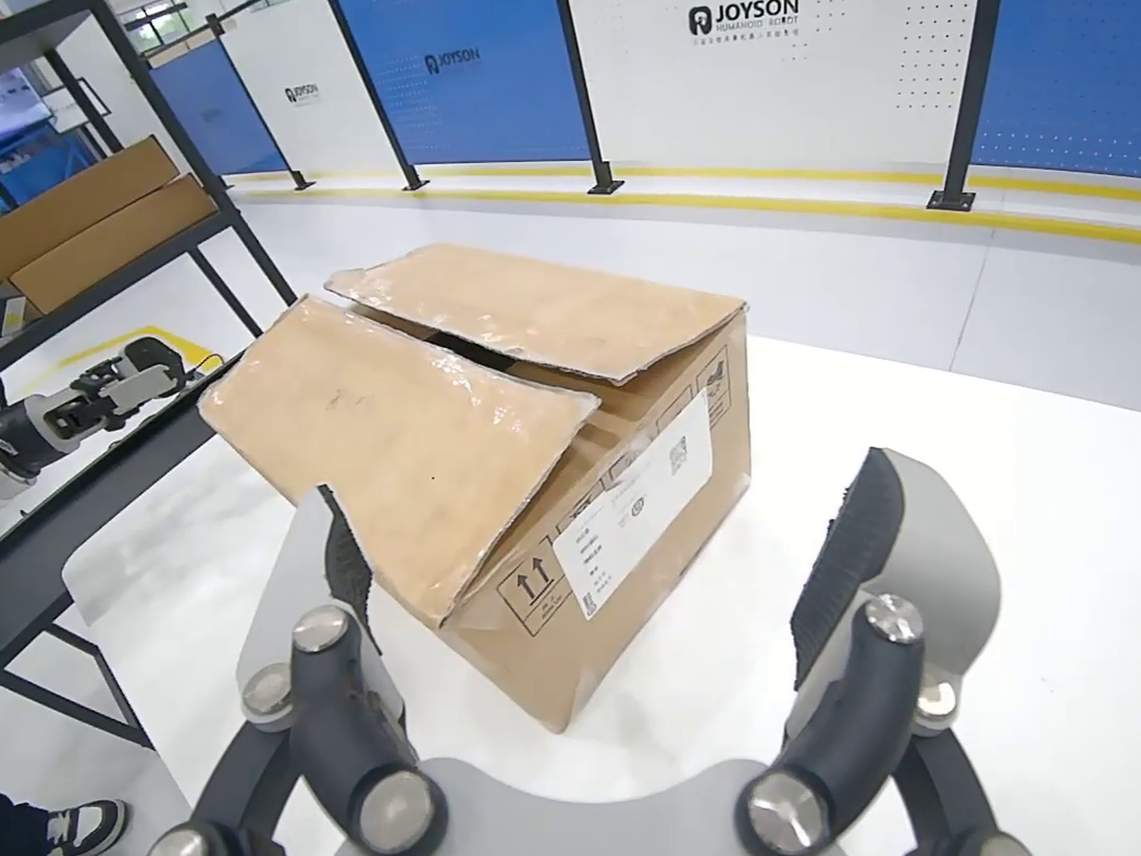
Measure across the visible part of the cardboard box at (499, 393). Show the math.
Real size ≈ 34.6 cm
Edges: (353, 271), (693, 555)
Size in the image = √((693 - 353)² + (555 - 271)²) = 443 px
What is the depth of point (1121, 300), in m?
1.336
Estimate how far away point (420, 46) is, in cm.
257.1
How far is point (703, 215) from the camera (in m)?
2.100
